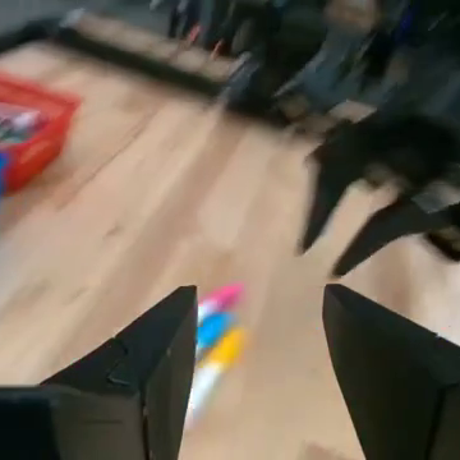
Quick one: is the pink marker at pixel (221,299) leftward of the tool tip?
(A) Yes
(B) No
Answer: A
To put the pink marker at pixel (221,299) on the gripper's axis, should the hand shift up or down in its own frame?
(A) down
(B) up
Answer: A
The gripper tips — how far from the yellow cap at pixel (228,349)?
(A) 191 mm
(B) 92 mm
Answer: A
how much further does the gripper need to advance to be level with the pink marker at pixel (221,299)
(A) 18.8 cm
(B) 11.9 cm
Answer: A
